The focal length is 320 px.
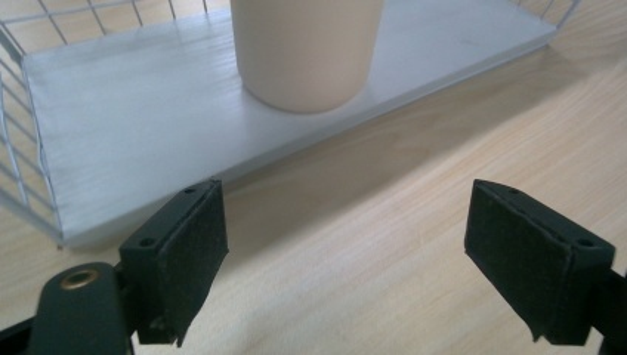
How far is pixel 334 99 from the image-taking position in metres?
0.197

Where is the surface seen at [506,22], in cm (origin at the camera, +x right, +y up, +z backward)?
(17.0, 13.7, -28.1)

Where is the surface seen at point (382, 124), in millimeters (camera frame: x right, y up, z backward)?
(47, 36, -219)

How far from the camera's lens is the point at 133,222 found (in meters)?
0.157

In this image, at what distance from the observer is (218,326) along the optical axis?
0.141 m

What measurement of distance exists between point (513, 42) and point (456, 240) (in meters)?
0.193

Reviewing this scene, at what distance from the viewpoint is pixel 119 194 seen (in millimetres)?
157

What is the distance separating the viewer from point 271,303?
0.487ft

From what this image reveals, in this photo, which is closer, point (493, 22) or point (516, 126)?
point (516, 126)

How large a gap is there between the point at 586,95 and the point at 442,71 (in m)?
0.129

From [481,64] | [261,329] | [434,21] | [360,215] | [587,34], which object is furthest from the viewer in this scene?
[587,34]

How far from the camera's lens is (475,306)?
155mm

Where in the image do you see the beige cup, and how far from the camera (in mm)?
(308, 51), 164 mm

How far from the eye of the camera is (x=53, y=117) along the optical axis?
183 millimetres

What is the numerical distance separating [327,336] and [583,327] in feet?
0.329

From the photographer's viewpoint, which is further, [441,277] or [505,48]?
[505,48]

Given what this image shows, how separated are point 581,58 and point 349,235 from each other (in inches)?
11.36

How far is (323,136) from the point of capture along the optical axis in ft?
0.662
